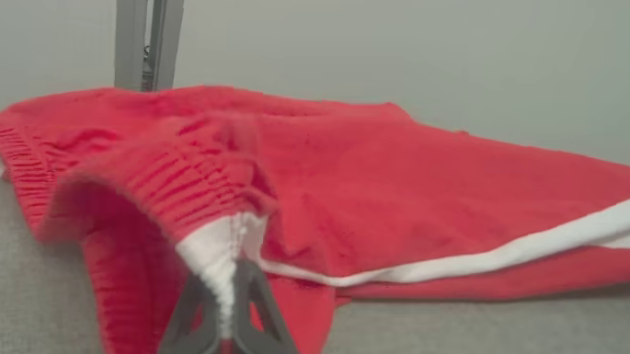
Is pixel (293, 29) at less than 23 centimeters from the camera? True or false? false
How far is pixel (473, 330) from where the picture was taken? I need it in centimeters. 19.2 centimeters
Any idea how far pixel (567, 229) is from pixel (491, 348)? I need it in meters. 0.074 meters
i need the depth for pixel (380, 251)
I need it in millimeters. 190 millimeters
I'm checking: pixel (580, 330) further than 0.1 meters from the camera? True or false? true
